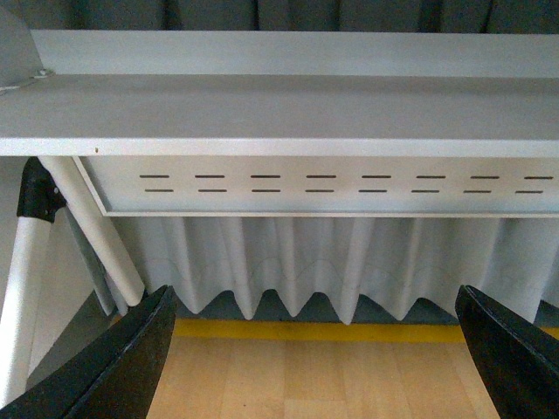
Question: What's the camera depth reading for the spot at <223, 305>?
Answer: 824 mm

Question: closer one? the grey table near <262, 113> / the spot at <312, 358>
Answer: the grey table near <262, 113>

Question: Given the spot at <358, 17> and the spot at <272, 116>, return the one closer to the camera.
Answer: the spot at <272, 116>

